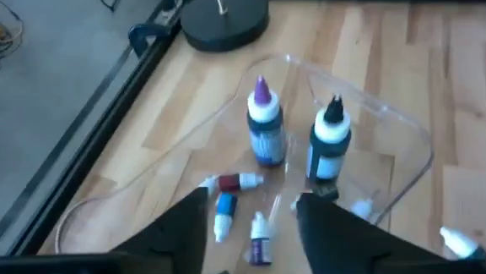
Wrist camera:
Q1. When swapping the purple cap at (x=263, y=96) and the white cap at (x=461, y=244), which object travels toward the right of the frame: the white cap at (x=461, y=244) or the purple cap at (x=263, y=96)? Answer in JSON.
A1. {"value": "the purple cap"}

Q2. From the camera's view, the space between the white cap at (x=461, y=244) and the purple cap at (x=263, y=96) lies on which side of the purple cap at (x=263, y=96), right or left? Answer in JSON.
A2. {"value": "right"}

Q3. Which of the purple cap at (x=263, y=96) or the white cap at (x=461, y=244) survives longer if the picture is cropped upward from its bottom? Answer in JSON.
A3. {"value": "the purple cap"}

